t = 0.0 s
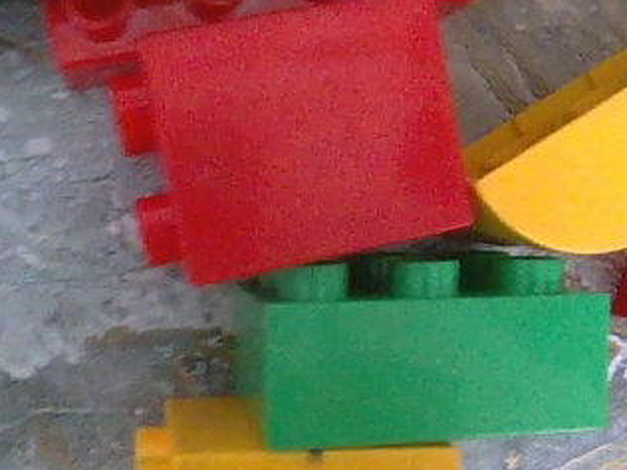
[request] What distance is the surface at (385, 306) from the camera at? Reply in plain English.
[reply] The surface at (385, 306) sits 10.2 centimeters from the camera.
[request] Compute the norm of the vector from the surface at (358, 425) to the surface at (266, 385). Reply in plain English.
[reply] Measured in 3D, the distance from the surface at (358, 425) to the surface at (266, 385) is 1.3 centimeters.
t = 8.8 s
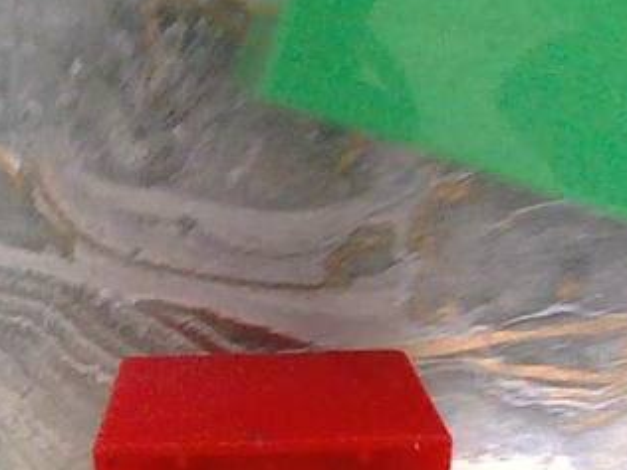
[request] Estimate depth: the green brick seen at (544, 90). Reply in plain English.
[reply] The camera's distance to the green brick seen at (544, 90) comes out to 6.4 centimeters.
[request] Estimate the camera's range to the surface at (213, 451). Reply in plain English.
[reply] Relative to the camera, the surface at (213, 451) sits at a depth of 6.6 centimeters.
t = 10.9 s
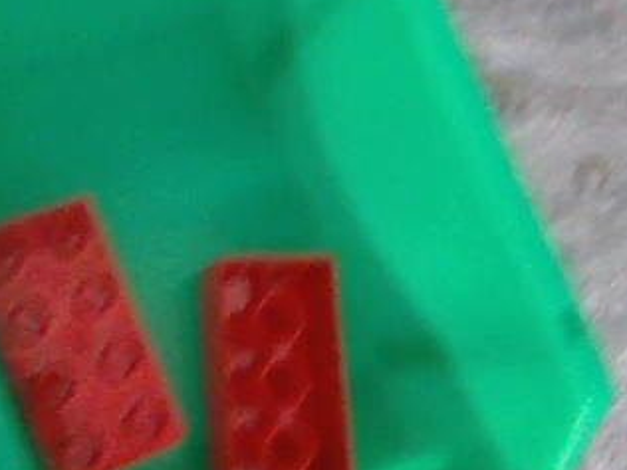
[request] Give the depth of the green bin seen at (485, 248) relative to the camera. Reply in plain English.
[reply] From where the picture was taken, the green bin seen at (485, 248) is about 16.7 centimeters away.
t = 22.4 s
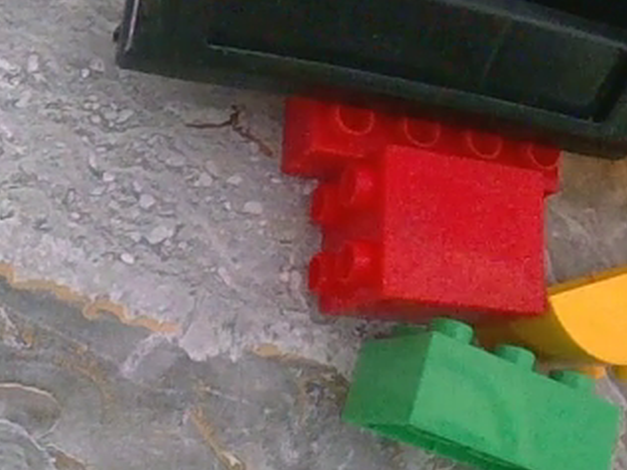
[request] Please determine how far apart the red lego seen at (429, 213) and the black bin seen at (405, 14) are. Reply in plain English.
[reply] Taking depth into account, the red lego seen at (429, 213) and the black bin seen at (405, 14) are 3.9 centimeters apart.
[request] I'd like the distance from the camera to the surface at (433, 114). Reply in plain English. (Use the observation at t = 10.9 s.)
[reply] From where the picture was taken, the surface at (433, 114) is about 16.6 centimeters away.
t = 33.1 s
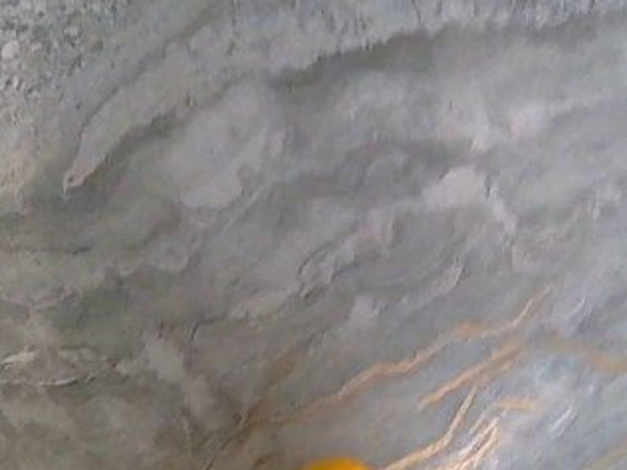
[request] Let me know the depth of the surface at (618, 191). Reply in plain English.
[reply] The depth of the surface at (618, 191) is 15.2 centimeters.
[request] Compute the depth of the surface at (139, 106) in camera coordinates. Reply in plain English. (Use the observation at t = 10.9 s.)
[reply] The camera sees the surface at (139, 106) at a depth of 21.5 centimeters.
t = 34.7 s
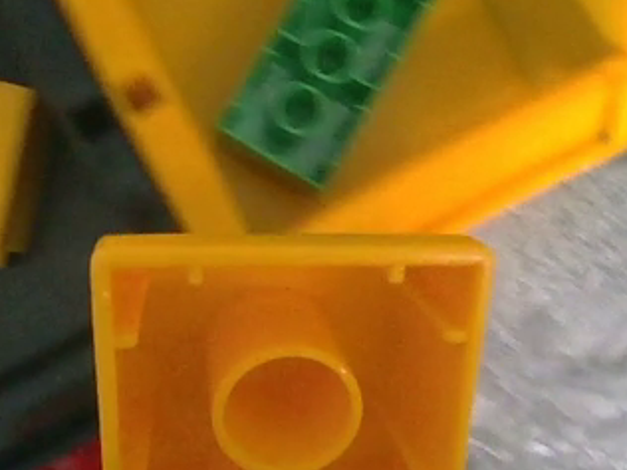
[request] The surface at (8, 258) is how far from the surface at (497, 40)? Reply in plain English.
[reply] The distance of the surface at (497, 40) from the surface at (8, 258) is about 15.1 centimeters.
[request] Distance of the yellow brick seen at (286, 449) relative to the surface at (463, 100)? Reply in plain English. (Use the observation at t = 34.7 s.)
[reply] The distance separating the surface at (463, 100) and the yellow brick seen at (286, 449) is roughly 17.4 centimeters.
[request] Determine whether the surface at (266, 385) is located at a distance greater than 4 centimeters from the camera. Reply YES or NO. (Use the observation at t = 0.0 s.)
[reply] YES
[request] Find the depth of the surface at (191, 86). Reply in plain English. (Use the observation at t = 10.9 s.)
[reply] The camera sees the surface at (191, 86) at a depth of 22.2 centimeters.
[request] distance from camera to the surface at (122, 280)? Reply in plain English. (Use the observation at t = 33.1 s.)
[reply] From where the picture was taken, the surface at (122, 280) is about 12.9 centimeters away.
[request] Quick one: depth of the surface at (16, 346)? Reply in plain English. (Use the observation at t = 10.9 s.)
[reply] Measured from the camera, the surface at (16, 346) is 17.2 centimeters away.
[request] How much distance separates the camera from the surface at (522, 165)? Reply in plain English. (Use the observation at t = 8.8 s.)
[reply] The distance between the lens and the surface at (522, 165) is 6.6 centimeters.
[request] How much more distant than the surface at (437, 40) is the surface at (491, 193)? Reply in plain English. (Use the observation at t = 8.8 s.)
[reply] From the camera, the surface at (491, 193) is more distant than the surface at (437, 40) by 3.7 centimeters.
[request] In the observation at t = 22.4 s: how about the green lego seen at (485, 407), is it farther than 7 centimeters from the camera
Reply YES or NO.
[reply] YES
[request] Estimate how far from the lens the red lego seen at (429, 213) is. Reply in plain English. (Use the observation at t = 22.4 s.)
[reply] The depth of the red lego seen at (429, 213) is 16.0 centimeters.
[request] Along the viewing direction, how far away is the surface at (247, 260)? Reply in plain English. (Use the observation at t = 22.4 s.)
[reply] The distance between the lens and the surface at (247, 260) is 17.6 centimeters.
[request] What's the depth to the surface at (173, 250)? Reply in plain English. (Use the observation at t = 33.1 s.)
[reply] The distance between the lens and the surface at (173, 250) is 13.2 centimeters.
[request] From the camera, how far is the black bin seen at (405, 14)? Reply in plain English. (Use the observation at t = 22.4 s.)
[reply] Along the camera's viewing axis, the black bin seen at (405, 14) is 15.5 centimeters out.
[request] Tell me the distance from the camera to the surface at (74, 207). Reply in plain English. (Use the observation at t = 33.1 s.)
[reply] The scene depth at the surface at (74, 207) is 12.8 centimeters.
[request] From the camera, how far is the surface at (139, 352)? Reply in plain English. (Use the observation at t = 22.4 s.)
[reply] The z-distance from the camera to the surface at (139, 352) is 16.3 centimeters.
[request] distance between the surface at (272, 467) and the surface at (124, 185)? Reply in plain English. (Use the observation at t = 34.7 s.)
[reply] The segment joining the surface at (272, 467) and the surface at (124, 185) has a length of 8.0 centimeters.
